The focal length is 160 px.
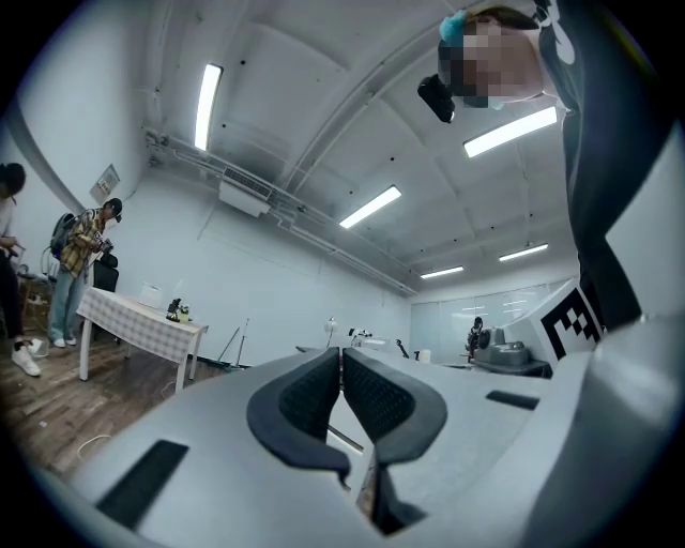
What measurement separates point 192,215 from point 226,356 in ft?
8.674

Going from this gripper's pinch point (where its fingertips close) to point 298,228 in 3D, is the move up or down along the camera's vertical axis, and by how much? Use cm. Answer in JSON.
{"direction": "up", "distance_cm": 85.3}

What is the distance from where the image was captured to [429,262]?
517.1cm

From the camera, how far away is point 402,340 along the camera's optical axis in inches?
206.66

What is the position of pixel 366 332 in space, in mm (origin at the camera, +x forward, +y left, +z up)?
(1950, -354, -806)

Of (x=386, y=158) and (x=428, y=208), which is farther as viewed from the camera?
(x=428, y=208)

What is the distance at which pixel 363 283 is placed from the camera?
468.4cm

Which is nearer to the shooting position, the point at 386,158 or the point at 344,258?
the point at 386,158

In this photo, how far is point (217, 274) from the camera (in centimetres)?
248.6

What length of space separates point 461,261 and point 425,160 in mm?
4017

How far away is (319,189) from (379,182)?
4.003 ft

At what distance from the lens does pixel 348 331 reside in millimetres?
3927

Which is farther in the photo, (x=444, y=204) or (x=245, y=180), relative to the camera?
(x=444, y=204)

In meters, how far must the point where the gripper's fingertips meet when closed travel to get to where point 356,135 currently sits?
2.822

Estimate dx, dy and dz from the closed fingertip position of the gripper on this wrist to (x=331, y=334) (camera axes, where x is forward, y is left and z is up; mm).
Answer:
(1371, 79, -576)

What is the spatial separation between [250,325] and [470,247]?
18.497 ft

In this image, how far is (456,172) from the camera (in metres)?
2.220

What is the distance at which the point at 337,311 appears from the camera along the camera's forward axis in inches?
152.86

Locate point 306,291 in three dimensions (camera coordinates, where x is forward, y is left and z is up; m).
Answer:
(3.519, 0.712, -0.503)

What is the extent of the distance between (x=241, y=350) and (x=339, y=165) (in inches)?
140.60

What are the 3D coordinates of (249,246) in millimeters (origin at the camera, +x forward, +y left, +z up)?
(2955, 1763, 446)

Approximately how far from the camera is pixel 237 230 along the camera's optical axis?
2843mm

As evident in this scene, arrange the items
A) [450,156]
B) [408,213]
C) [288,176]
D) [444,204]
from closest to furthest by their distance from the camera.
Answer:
1. [450,156]
2. [288,176]
3. [444,204]
4. [408,213]

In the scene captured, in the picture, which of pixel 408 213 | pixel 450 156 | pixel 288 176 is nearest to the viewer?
pixel 450 156

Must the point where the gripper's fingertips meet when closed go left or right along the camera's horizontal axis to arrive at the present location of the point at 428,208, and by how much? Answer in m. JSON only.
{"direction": "right", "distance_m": 1.961}

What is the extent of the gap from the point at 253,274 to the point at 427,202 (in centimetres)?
384.0

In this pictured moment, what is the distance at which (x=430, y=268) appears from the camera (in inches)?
217.12
